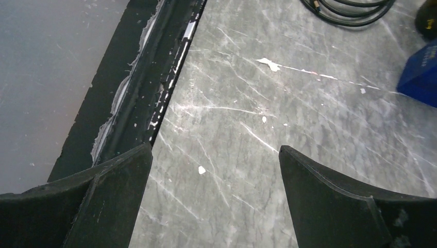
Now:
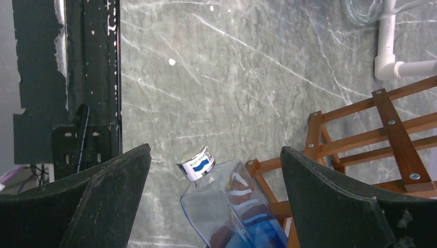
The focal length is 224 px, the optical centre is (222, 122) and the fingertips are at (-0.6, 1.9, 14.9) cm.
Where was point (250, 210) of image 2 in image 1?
out of view
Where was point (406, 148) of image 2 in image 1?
out of view
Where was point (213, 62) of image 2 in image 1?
[251, 182]
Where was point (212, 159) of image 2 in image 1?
out of view
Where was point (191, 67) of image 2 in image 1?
[222, 182]
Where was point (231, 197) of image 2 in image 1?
out of view
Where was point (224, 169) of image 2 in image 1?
out of view
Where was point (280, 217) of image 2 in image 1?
out of view
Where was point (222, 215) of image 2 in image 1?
out of view
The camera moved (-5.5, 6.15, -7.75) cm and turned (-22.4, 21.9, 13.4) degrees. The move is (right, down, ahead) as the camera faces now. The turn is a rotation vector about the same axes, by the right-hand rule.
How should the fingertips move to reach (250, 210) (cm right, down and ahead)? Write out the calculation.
Match in image 1: out of view, so can't triangulate
Depth by eye ≈ 23.2 cm
Right of the camera = (x - centre x) * depth / focal length = (250 - 222) * 23.2 / 224 = 2.9 cm
Down from the camera = (y - centre y) * depth / focal length = (210 - 122) * 23.2 / 224 = 9.1 cm
From the fingertips = (right, down, depth) - fingertips = (2.9, 9.1, 23.2) - (-0.6, 1.9, 14.9) = (3.5, 7.2, 8.3) cm
Between the fingers? no
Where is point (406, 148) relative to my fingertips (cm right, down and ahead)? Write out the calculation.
Match in image 1: out of view, so can't triangulate
Depth by eye ≈ 23.0 cm
Right of the camera ≈ 19.1 cm
Down from the camera ≈ 2.6 cm
From the fingertips = (right, down, depth) - fingertips = (19.1, 2.6, 23.0) - (-0.6, 1.9, 14.9) = (19.7, 0.7, 8.1) cm
Between the fingers? no
